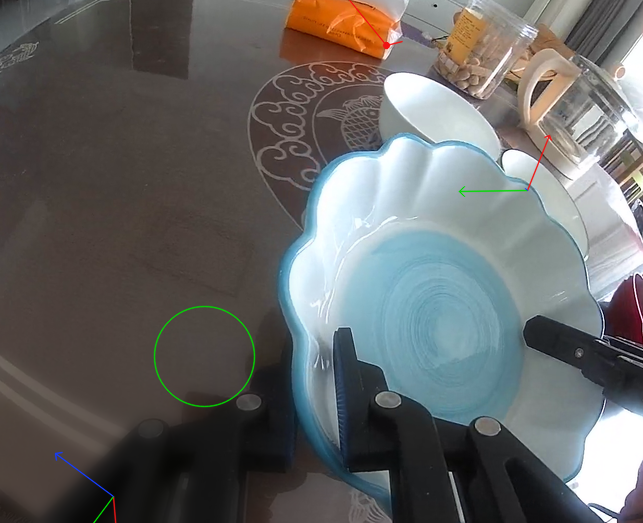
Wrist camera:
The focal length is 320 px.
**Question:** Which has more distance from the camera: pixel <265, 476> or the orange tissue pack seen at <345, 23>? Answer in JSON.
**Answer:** {"result": "orange tissue pack seen at <345, 23>"}

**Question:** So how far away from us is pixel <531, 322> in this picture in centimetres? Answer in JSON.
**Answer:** {"result_cm": 15.2}

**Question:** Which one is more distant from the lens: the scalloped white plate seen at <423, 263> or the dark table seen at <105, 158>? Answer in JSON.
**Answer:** {"result": "dark table"}

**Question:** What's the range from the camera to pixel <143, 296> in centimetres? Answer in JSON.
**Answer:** {"result_cm": 15.5}

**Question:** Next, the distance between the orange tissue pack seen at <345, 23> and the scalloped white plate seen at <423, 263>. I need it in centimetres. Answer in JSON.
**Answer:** {"result_cm": 35.7}

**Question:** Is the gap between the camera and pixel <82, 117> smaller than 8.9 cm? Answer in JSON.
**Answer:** {"result": false}

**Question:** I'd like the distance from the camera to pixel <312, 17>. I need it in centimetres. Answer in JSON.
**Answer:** {"result_cm": 33.1}

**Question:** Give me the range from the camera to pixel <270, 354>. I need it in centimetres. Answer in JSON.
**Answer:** {"result_cm": 16.2}

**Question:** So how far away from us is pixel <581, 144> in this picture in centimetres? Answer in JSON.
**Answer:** {"result_cm": 37.9}

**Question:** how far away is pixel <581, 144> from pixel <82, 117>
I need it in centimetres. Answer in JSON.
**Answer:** {"result_cm": 67.1}

